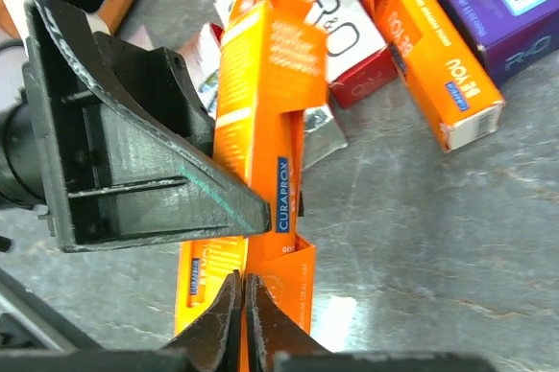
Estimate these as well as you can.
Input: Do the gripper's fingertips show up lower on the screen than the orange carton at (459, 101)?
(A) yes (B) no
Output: A
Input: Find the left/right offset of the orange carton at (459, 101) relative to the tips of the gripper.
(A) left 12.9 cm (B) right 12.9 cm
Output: B
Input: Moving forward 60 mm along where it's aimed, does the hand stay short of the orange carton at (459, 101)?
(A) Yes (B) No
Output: A
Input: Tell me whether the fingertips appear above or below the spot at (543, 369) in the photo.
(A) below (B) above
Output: B
